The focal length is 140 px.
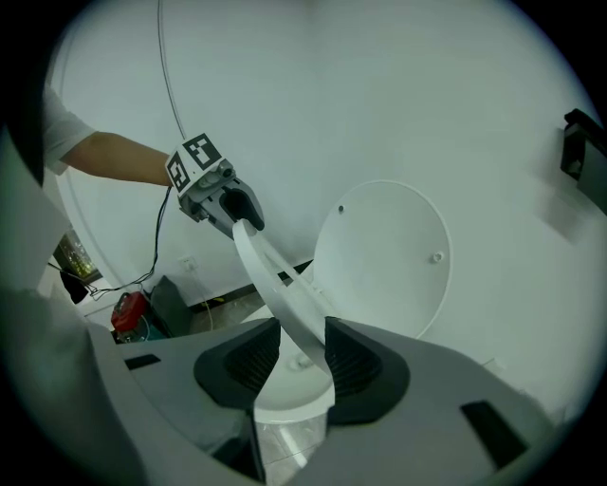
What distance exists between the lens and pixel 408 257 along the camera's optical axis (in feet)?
0.780

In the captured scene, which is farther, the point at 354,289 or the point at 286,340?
the point at 286,340

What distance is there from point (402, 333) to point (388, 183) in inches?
12.29

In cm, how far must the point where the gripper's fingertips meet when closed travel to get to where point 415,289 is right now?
25.2

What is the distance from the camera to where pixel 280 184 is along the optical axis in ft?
2.665

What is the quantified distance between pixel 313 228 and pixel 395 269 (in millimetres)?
830

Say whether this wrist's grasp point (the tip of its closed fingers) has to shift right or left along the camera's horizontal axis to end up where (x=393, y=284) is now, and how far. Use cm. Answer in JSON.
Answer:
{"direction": "right", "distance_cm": 19.9}

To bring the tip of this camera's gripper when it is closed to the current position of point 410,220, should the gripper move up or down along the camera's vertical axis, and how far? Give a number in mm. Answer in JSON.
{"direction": "up", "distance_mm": 98}

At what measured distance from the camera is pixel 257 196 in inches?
30.92

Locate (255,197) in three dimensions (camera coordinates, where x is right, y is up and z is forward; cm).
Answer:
(-9.5, 9.6, 27.8)

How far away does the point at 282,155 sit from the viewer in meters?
0.734

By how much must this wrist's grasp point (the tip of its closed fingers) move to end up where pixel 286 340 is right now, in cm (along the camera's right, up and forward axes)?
(-5.6, -34.2, 42.6)

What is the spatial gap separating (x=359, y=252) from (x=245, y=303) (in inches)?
36.64

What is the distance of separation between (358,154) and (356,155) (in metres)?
0.019

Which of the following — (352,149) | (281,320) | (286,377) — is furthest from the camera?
(352,149)

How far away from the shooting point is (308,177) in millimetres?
871

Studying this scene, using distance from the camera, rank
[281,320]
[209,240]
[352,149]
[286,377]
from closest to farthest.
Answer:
[281,320] < [286,377] < [352,149] < [209,240]

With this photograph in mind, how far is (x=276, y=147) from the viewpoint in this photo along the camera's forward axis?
70.1 cm

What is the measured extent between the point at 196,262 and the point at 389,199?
38.18 inches

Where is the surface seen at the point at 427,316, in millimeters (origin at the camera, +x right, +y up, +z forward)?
(225, -129, 194)

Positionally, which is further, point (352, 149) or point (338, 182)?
point (338, 182)

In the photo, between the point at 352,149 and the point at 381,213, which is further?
the point at 352,149

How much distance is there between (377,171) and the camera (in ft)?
1.756

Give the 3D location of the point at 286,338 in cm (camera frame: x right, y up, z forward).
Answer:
(-6.2, -38.6, 53.3)

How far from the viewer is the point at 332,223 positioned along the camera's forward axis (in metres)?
0.408

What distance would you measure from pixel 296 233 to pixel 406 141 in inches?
32.14

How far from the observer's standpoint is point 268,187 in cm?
78.8
